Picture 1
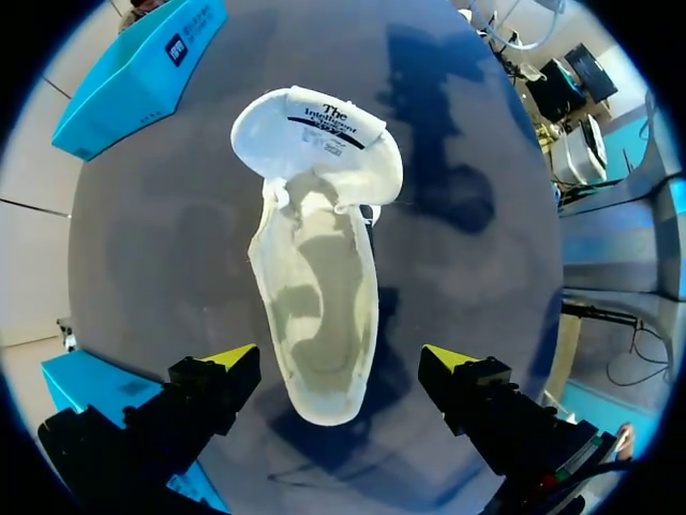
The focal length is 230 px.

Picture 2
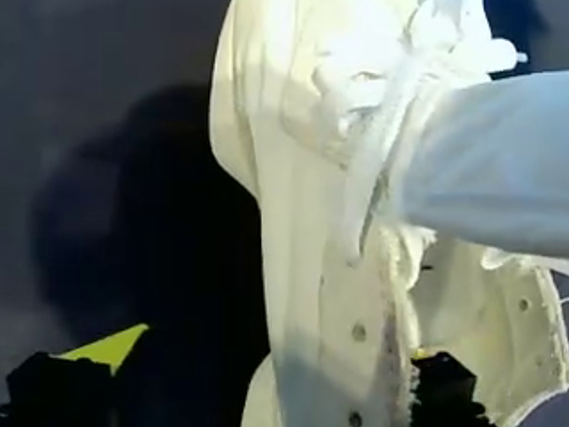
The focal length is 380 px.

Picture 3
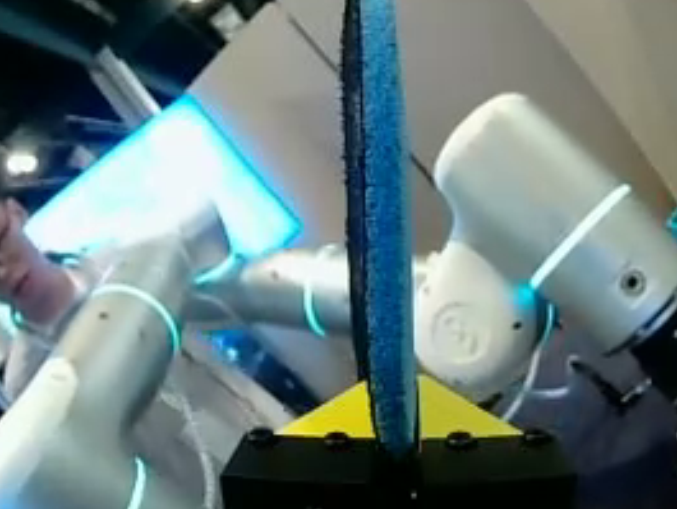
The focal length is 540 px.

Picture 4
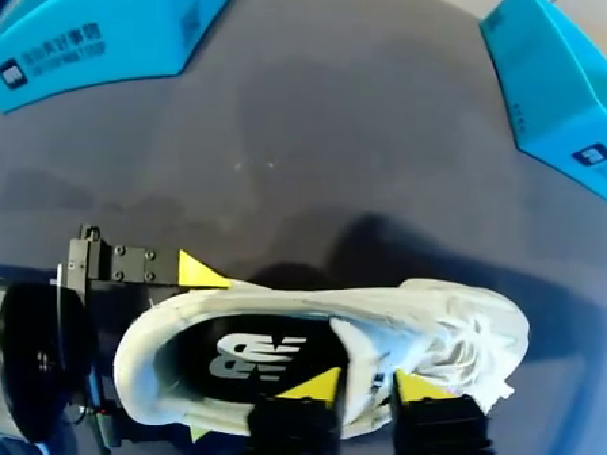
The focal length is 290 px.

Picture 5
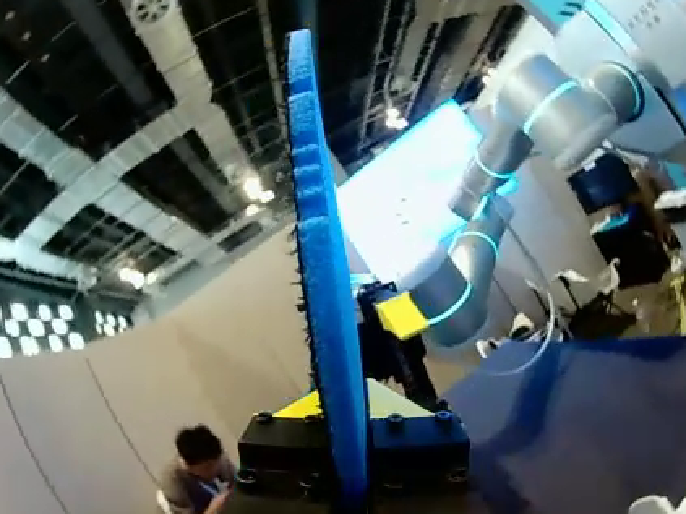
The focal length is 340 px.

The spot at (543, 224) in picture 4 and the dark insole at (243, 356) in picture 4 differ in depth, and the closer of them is the dark insole at (243, 356) in picture 4.
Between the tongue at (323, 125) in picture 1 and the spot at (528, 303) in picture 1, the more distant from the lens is the spot at (528, 303) in picture 1.
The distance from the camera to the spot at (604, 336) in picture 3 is 31.9 centimetres.
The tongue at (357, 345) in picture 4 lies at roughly 10.2 centimetres from the camera.
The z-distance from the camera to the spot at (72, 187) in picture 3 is 165.1 centimetres.
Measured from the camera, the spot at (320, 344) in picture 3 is 216.6 centimetres away.
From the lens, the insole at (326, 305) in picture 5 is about 6.5 centimetres away.
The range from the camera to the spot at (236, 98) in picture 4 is 24.6 centimetres.
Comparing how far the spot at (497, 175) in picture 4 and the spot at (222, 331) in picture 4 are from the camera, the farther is the spot at (497, 175) in picture 4.
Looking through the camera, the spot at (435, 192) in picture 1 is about 24.1 centimetres away.
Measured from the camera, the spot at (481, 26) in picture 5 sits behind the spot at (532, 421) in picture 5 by 467.7 centimetres.
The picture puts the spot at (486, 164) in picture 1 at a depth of 24.8 centimetres.
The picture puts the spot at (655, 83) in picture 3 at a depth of 173.0 centimetres.
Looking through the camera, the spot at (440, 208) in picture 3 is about 195.5 centimetres away.
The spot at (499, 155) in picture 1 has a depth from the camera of 25.0 centimetres.
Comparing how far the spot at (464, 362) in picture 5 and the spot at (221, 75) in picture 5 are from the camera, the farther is the spot at (221, 75) in picture 5.
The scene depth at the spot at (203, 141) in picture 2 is 16.2 centimetres.
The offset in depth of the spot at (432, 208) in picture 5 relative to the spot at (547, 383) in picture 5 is 132.5 centimetres.
